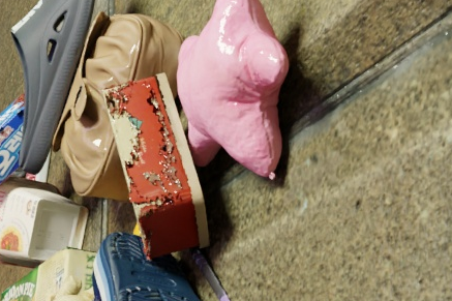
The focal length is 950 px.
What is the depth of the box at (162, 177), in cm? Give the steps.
Opposite edges: (133, 81), (181, 251)
Actual size ≈ 16.7 cm
Size in the image = √((181 - 133)² + (251 - 81)²) = 177 px
Distance = focal length × actual size / size in the image = 950 × 16.7 / 177 = 89.6 cm
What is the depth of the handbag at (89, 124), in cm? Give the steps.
Opposite edges: (145, 14), (84, 196)
Actual size ≈ 21.0 cm
Size in the image = √((145 - 84)² + (196 - 14)²) = 192 px
Distance = focal length × actual size / size in the image = 950 × 21.0 / 192 = 103.9 cm
